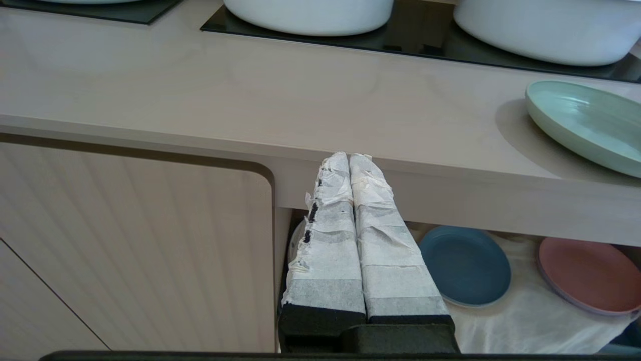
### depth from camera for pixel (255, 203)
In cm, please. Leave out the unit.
35.9

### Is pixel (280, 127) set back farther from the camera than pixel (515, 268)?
No.

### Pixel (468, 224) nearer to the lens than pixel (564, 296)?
Yes.

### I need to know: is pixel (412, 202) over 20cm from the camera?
Yes.

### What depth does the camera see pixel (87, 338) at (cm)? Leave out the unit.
73.1

